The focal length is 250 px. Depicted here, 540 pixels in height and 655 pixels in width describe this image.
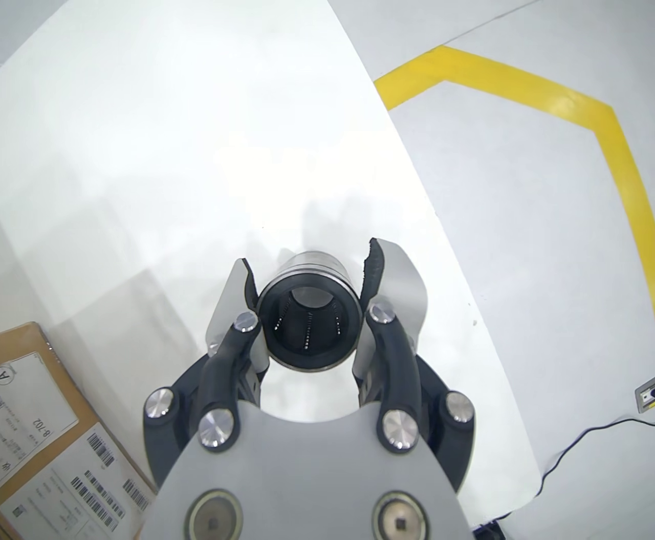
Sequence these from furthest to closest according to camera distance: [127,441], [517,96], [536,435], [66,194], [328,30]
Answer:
[536,435]
[517,96]
[127,441]
[66,194]
[328,30]

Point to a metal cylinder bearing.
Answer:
[308,319]

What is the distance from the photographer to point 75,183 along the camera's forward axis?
0.19m

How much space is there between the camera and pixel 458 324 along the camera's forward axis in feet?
0.59

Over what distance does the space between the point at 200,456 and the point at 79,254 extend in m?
0.23

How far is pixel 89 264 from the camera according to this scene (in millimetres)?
199

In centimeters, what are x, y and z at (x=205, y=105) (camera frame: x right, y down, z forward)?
(-7.9, -11.0, 16.8)

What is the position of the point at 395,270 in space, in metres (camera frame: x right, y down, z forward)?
(0.031, 0.004, 0.097)

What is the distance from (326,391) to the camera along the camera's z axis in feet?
0.65

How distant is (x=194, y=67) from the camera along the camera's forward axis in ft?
0.54

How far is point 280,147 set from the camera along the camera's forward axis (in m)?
0.17

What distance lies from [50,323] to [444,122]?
92.5 centimetres

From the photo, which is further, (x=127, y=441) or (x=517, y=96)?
(x=517, y=96)

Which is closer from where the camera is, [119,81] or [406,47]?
[119,81]

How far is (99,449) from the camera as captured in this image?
0.20 metres

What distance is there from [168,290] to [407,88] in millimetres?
834

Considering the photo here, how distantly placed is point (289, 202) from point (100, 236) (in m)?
0.16

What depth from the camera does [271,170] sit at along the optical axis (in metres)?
0.17
